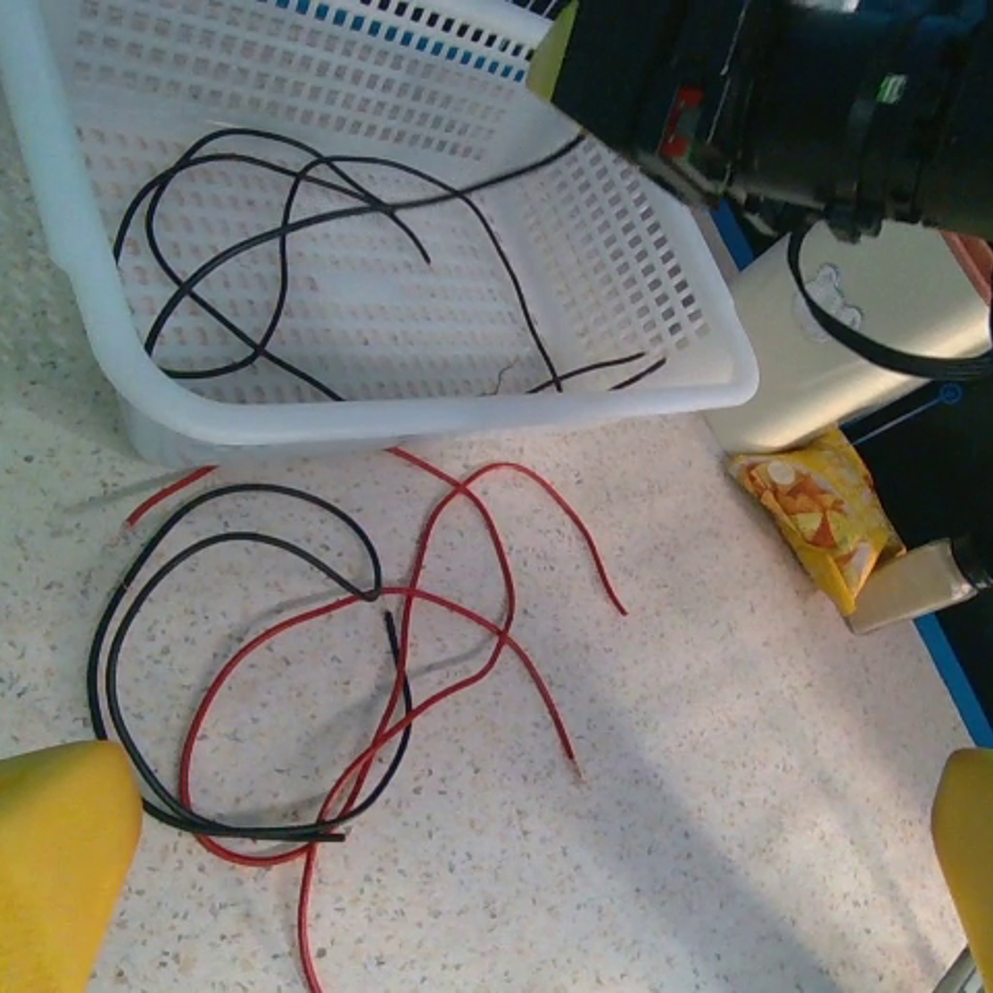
The length of the small bottle near (942, 574) is what? Tell me briefly.
=> It's about 3.4 inches long.
How much jaw opening does the small bottle near (942, 574) require? Tell me briefly.
=> The small bottle near (942, 574): about 1.6 inches.
How far would I have to move to get from the yellow snack packet near (818, 491) to the small bottle near (942, 574) in a straight line? Tell me briefly.
=> About 3.8 inches, straight-line.
Between the white basket near (114, 81) and the small bottle near (942, 574), which is at greater depth? Tell me briefly.
=> It would be the small bottle.
I'd like the distance from the camera to the yellow snack packet near (818, 491). Tell me briefly.
=> Its depth is about 22.4 inches.
